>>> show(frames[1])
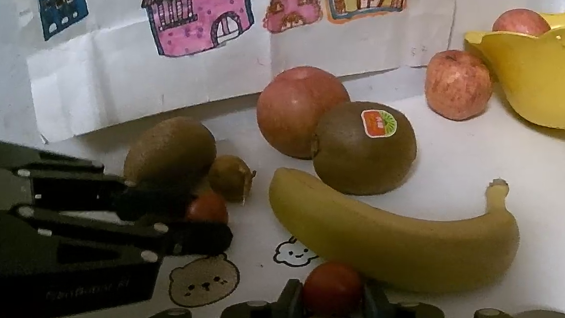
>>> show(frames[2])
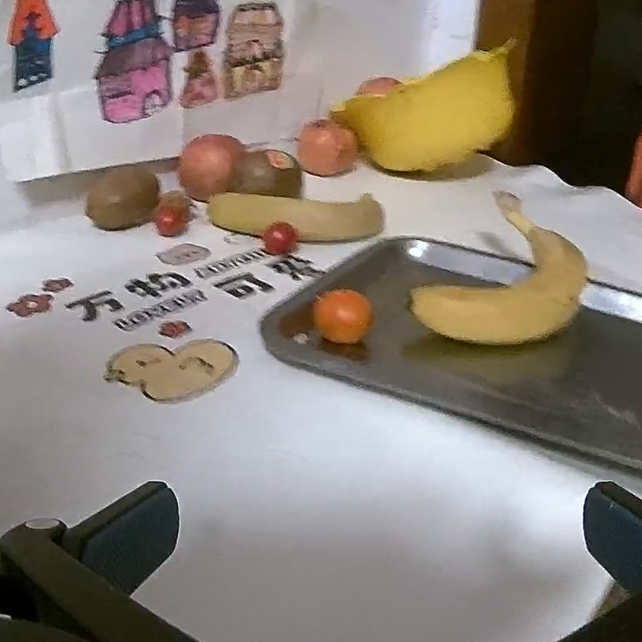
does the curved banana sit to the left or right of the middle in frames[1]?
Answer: right
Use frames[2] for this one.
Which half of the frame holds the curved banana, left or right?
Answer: right
